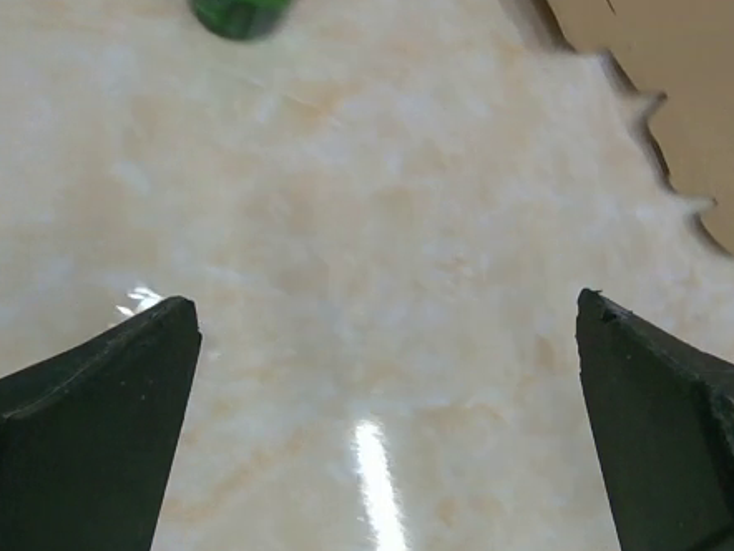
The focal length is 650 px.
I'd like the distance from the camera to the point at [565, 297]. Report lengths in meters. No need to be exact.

About 0.41 m

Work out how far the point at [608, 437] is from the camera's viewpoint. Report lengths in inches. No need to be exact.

About 5 in

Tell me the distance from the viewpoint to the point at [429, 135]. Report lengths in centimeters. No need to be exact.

About 41 cm

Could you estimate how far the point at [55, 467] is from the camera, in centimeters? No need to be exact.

About 9 cm

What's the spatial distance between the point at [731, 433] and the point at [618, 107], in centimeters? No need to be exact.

About 45 cm

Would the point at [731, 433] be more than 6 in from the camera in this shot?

No

